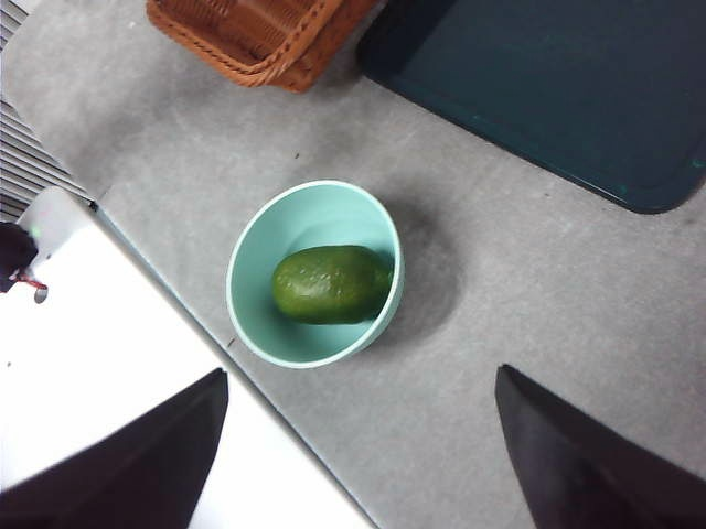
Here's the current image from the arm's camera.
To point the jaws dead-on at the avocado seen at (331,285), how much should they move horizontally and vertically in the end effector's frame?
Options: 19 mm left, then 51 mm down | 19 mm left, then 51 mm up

19 mm left, then 51 mm down

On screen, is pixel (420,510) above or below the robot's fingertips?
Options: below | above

below

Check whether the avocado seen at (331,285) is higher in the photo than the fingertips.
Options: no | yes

yes

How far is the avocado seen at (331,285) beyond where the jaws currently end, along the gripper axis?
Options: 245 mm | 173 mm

173 mm

